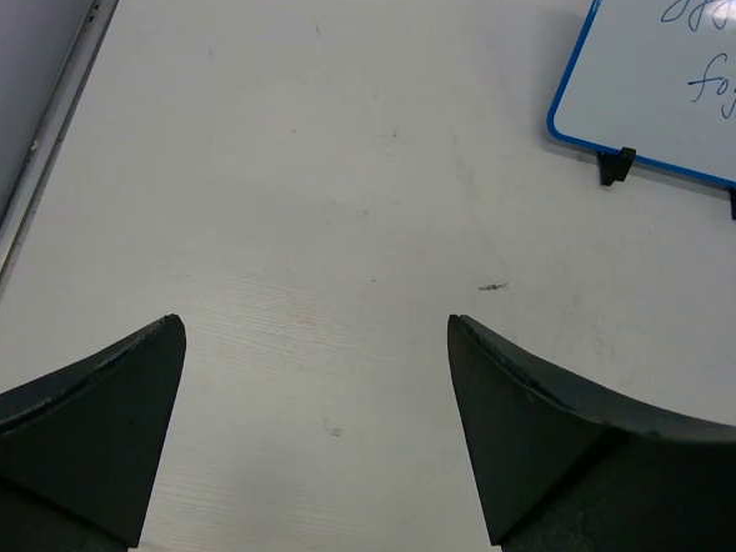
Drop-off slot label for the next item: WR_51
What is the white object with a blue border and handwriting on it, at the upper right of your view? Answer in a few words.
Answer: a small whiteboard
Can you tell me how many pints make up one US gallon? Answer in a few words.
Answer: 8 pints
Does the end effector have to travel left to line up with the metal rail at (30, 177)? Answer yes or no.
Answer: Yes
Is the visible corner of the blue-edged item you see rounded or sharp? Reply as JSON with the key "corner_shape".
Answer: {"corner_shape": "rounded"}
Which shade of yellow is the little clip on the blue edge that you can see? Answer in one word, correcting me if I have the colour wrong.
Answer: Black
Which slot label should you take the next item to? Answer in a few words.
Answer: WR_51
